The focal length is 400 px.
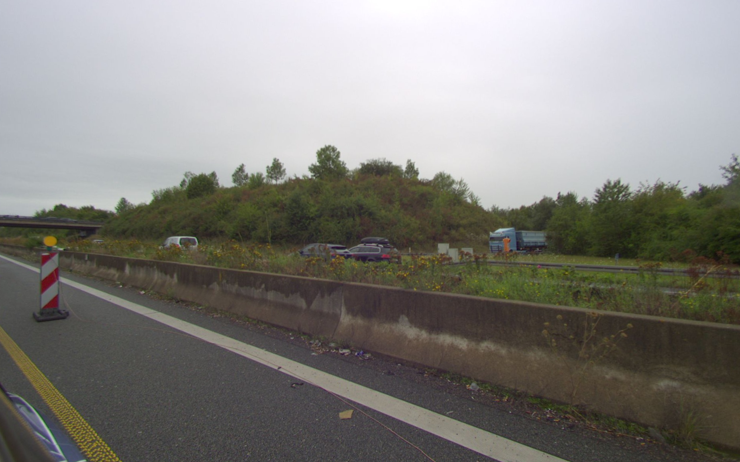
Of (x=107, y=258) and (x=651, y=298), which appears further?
(x=107, y=258)

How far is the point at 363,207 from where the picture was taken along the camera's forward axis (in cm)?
5992

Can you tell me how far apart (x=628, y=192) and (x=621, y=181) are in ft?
4.08

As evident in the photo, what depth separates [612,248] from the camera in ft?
131

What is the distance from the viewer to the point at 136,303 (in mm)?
8878

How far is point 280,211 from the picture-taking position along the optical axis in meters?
63.9

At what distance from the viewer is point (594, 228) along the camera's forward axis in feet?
124

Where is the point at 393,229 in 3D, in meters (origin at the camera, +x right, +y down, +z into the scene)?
(3.41, -0.15, 59.15)

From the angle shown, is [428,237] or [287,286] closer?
[287,286]

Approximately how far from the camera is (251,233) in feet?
202

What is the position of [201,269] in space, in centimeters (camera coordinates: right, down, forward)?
(-364, 81, 859)

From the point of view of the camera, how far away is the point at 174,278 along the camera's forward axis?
9589 millimetres

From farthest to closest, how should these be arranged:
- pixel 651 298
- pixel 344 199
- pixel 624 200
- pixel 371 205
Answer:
pixel 344 199, pixel 371 205, pixel 624 200, pixel 651 298

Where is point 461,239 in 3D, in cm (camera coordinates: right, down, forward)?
(1461, 124, 6434)

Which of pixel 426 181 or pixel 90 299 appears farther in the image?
pixel 426 181

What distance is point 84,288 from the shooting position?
11.5m

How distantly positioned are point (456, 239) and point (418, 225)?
262 inches

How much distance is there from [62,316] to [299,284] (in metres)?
4.68

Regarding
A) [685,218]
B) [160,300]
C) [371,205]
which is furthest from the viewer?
[371,205]

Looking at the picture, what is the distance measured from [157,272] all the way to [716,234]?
109 ft

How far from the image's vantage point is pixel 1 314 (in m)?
6.83

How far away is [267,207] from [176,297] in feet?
195

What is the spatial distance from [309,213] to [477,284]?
56496 millimetres
